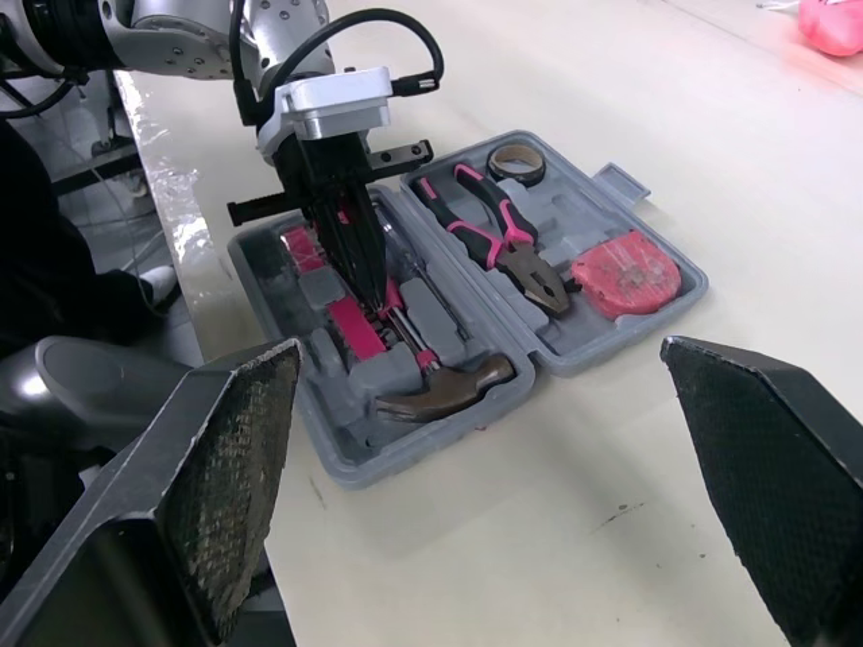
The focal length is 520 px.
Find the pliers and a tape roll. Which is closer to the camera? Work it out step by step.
Pliers: at (510, 255), depth ≈ 32.8 cm
Tape roll: at (519, 162), depth ≈ 39.0 cm
Compare the depths: 32.8 < 39.0
Closer: pliers
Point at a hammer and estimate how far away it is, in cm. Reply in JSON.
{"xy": [451, 391], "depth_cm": 26.8}
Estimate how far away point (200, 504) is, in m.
0.06
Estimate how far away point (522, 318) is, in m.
0.30
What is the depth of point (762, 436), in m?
0.07
